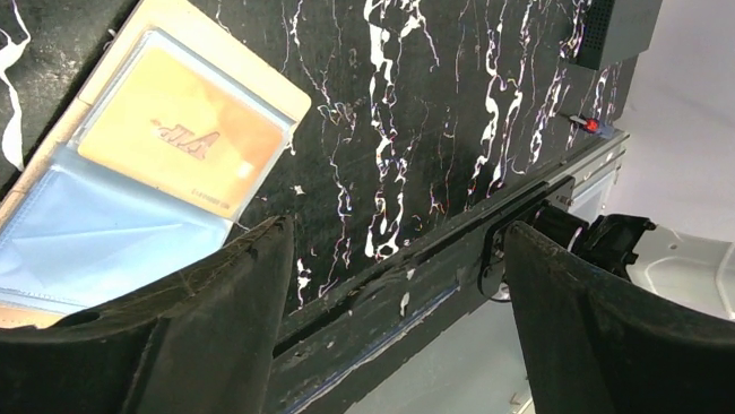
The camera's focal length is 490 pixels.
Prompt: How far is it from the fingertips to the golden-yellow credit card? Roughly is fine.
Response: 13 centimetres.

